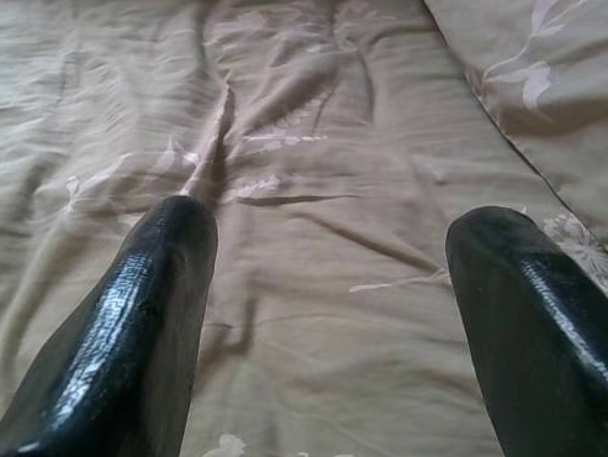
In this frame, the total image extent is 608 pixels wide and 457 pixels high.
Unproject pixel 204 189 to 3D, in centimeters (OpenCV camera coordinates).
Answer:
(-7.5, -2.9, 36.9)

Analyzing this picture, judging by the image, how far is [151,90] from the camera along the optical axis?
437 millimetres

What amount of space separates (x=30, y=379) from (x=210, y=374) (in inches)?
9.25

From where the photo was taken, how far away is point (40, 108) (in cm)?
42.0

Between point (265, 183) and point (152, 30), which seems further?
point (152, 30)

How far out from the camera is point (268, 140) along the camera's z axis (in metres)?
0.403

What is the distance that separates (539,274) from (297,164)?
12.76 inches

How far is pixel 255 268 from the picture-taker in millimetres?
331

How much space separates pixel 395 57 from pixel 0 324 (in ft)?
1.314

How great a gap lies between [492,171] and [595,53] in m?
0.104

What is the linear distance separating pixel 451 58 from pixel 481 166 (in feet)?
0.474

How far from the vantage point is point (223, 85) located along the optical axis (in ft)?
1.471

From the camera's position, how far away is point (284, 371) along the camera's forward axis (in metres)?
0.290

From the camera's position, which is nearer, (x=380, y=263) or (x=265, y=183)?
(x=380, y=263)

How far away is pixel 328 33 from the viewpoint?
0.505 m

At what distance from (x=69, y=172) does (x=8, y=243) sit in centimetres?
7.0

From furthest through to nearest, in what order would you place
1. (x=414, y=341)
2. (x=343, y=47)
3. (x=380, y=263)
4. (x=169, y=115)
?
(x=343, y=47) → (x=169, y=115) → (x=380, y=263) → (x=414, y=341)

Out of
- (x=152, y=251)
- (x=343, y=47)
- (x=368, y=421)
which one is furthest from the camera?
(x=343, y=47)

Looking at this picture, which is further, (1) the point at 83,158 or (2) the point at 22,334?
(1) the point at 83,158

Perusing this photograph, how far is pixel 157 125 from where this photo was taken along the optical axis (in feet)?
1.341

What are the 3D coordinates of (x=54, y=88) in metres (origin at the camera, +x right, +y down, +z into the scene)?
(-0.226, -0.127, 0.438)

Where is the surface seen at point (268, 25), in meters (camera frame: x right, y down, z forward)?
(-0.038, -0.212, 0.508)

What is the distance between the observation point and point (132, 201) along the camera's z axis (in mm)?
356
